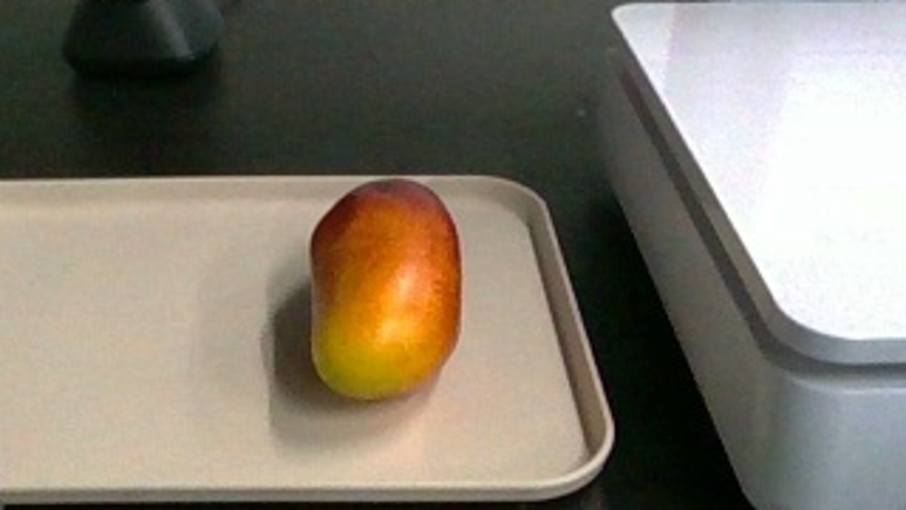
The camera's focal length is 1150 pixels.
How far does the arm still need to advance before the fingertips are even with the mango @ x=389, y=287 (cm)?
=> Close to 28 cm.
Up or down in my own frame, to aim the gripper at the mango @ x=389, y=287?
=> Shift down.
